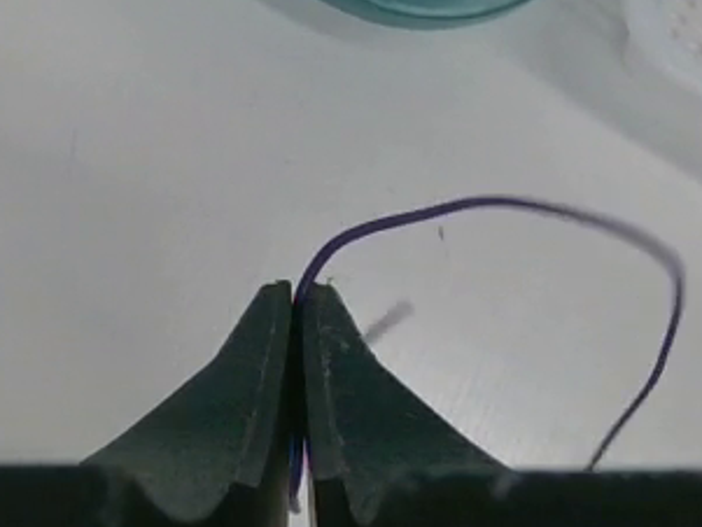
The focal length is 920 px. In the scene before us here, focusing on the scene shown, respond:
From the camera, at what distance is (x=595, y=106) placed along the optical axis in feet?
1.538

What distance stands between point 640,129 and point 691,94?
0.329 ft

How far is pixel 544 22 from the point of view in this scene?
18.50 inches

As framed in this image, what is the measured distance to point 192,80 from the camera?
448 mm

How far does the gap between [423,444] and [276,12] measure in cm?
40.1

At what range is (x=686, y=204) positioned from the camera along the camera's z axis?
46.9 centimetres

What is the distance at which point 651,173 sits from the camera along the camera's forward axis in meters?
0.468

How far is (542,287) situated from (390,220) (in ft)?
0.268

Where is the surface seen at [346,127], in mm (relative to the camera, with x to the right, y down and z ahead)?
(-3, -68, 454)

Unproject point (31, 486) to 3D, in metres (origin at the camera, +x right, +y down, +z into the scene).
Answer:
(-0.011, 0.008, 0.033)

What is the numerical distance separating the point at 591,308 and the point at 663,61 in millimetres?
139

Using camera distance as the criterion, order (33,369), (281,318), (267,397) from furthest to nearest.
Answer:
(33,369) → (281,318) → (267,397)

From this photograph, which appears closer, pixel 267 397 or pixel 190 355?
pixel 267 397

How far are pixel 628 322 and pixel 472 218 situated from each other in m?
0.092

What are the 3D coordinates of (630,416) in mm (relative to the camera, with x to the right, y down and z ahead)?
(135, 73, 455)

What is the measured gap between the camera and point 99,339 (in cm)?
43.3

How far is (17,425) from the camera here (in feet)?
1.396

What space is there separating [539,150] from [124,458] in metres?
0.406

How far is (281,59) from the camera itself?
0.454m

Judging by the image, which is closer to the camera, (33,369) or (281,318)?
(281,318)

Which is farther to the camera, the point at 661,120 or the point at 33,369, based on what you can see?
the point at 661,120

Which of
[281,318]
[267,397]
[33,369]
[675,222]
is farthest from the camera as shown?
[675,222]

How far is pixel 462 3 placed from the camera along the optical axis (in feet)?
1.259
